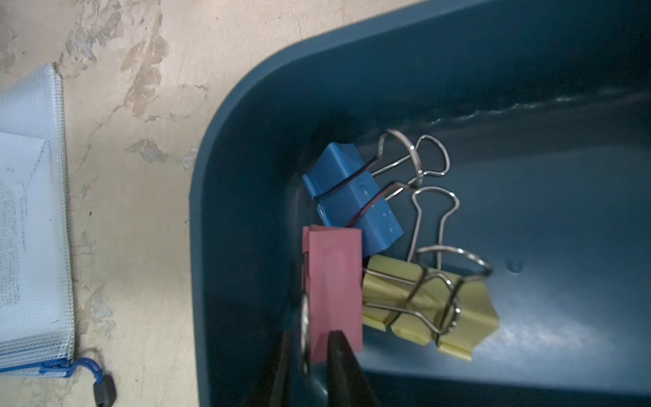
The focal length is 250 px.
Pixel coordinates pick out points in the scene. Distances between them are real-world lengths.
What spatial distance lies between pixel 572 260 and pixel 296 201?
0.123 metres

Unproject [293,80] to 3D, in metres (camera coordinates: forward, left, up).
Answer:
(0.082, 0.011, 0.038)

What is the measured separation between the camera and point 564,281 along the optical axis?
0.360 feet

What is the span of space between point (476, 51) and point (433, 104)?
2.6cm

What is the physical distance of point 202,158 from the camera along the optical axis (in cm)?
8.1

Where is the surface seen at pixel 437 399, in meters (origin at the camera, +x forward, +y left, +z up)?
(0.118, -0.051, -0.085)

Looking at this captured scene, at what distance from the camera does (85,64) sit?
0.596 ft

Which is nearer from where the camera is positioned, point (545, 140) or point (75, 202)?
point (545, 140)

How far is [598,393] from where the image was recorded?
4.20 inches

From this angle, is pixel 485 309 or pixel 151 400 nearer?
pixel 485 309

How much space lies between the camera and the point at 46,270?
0.183 meters

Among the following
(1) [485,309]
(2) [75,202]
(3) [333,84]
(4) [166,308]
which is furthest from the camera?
(2) [75,202]

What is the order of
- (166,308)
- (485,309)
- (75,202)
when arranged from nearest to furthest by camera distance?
1. (485,309)
2. (166,308)
3. (75,202)

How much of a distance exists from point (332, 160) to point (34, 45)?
288 millimetres

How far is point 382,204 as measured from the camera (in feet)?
0.366

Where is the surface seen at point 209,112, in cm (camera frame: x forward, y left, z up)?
(15.5, 7.6, 5.5)

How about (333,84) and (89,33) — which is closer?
(333,84)

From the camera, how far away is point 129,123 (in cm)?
17.0

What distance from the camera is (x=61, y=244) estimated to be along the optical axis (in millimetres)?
181

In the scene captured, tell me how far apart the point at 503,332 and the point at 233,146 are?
137 mm

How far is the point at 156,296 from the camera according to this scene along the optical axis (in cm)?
16.2

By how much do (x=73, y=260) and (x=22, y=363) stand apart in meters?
0.087

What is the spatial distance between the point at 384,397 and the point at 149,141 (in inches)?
8.05
